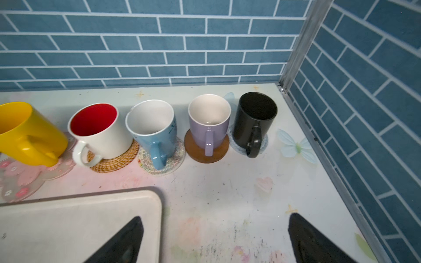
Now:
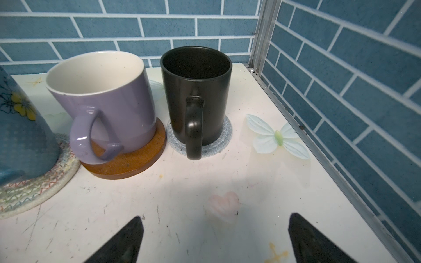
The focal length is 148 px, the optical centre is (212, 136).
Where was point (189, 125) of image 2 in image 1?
[255, 141]
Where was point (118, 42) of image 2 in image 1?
[188, 66]
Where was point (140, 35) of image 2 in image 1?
[204, 62]
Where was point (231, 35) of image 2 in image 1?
[269, 62]
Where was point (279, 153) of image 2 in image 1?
[298, 158]
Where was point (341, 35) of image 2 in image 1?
[349, 85]
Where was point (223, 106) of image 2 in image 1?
[268, 129]
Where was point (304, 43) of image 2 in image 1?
[325, 81]
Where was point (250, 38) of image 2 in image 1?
[283, 64]
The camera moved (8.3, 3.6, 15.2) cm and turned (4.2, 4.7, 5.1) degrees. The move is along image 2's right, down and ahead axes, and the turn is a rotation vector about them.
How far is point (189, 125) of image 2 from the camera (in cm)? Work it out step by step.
Match in image 1: (255, 141)
Lens distortion: small
Corrected for the turn = (255, 141) rotated by (-4.2, -4.7, -5.1) degrees = (243, 148)
Parallax in x = 243 - 189 = 54 px
Pixels from centre = 243 - 212 = 31 px
Depth = (focal length * move right - pixels from centre * move ahead) / parallax = (148 * 8.3 - 31 * 15.2) / 54 = (1228.4 - 471.2) / 54 = 757.2 / 54 = 14.0 cm
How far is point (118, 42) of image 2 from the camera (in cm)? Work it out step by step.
Match in image 1: (188, 66)
Lens distortion: small, but non-square pixels can throw off triangulation
Depth by eye ≈ 34.4 cm
